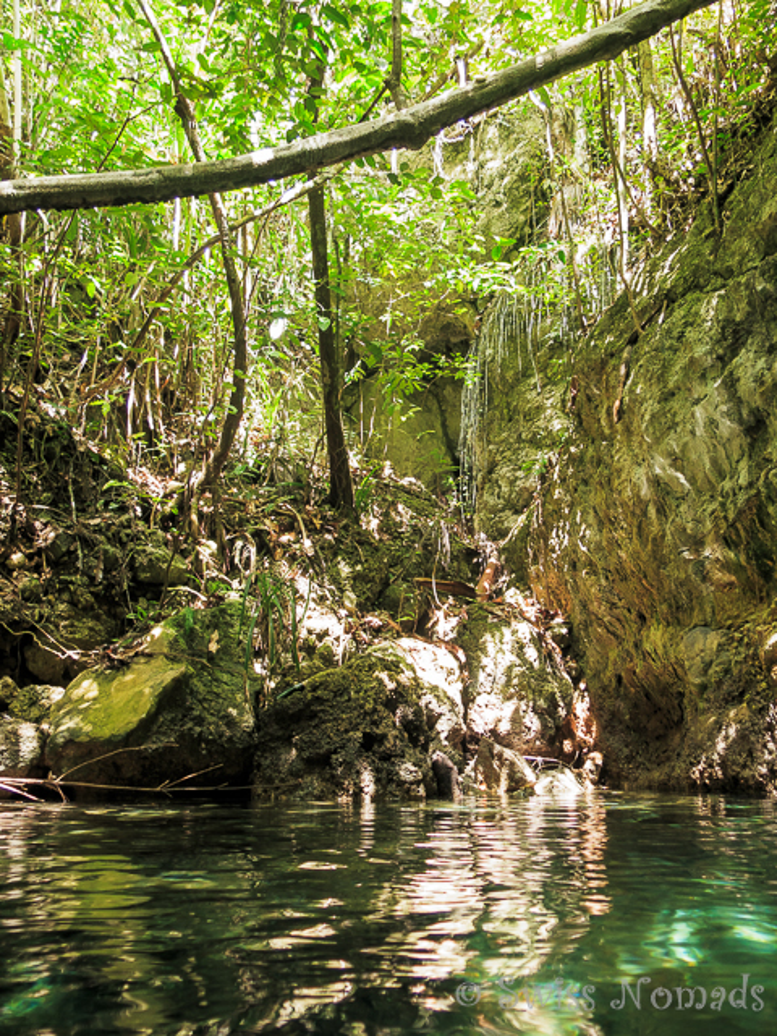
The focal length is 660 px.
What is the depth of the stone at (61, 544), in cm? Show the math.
Endpoints: (68, 532), (50, 558)
True size ≈ 26.6 cm
Apparent size = √((68 - 50)² + (558 - 532)²) = 32 px
Distance from the camera = focal length · true size / apparent size = 660 · 26.6 / 32 = 548.6 cm
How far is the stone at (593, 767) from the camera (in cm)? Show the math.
Endpoints: (596, 751), (589, 782)
True size ≈ 25.8 cm
Apparent size = √((596 - 589)² + (782 - 751)²) = 32 px
Distance from the camera = focal length · true size / apparent size = 660 · 25.8 / 32 = 532.1 cm
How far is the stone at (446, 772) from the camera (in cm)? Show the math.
Endpoints: (440, 751), (450, 800)
True size ≈ 32.6 cm
Apparent size = √((450 - 440)² + (800 - 751)²) = 50 px
Distance from the camera = focal length · true size / apparent size = 660 · 32.6 / 50 = 430.3 cm
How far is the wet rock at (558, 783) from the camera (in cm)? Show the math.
Endpoints: (533, 787), (583, 785)
True size ≈ 34.0 cm
Apparent size = √((583 - 533)² + (787 - 785)²) = 50 px
Distance from the camera = focal length · true size / apparent size = 660 · 34.0 / 50 = 448.8 cm
